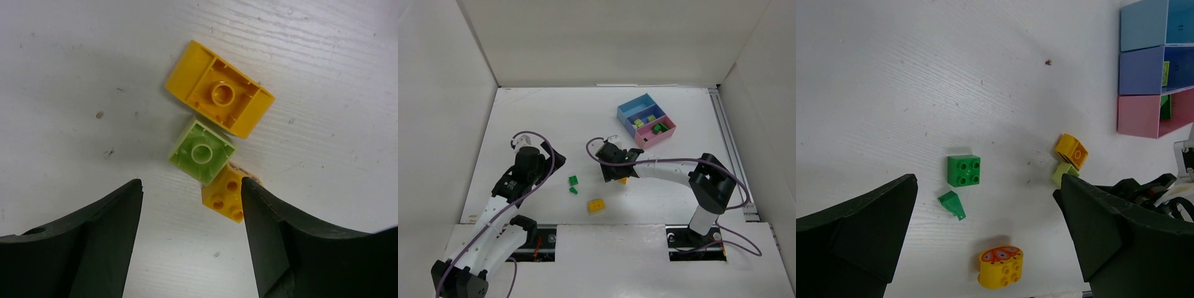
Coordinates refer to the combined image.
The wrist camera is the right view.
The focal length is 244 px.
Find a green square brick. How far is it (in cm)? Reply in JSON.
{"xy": [963, 170], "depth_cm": 26.0}
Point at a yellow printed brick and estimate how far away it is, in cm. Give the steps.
Position in the image: (1000, 267)
Endpoints: (979, 267), (1022, 267)
Size in pixels = 1022 - 979 = 43 px
Real size: about 5.7 cm
Depth = focal length * real size / size in pixels = 244 * 5.7 / 43 = 32.3 cm
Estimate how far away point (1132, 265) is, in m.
0.072
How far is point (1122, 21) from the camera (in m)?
0.407
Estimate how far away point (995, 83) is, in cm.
29.2
